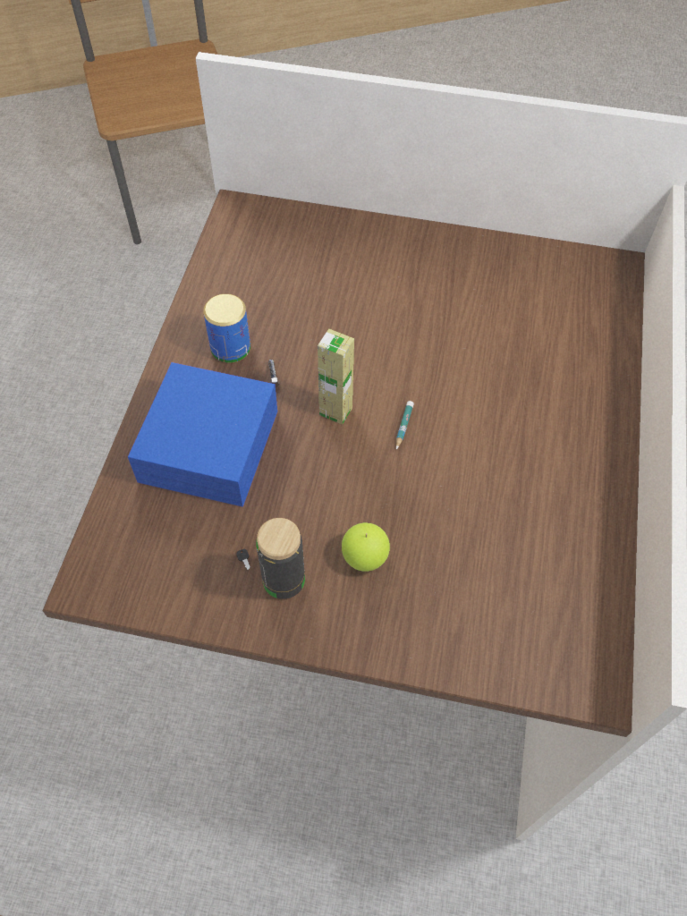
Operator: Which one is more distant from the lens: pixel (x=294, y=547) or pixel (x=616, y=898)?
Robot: Pixel (x=616, y=898)
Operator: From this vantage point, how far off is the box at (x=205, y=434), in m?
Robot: 1.38 metres
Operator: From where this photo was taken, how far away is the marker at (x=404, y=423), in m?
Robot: 1.48 metres
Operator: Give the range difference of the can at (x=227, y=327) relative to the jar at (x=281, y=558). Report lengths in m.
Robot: 0.28 metres
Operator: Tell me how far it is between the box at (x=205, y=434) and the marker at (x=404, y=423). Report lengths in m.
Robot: 0.35 metres
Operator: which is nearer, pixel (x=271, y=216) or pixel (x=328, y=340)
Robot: Pixel (x=328, y=340)
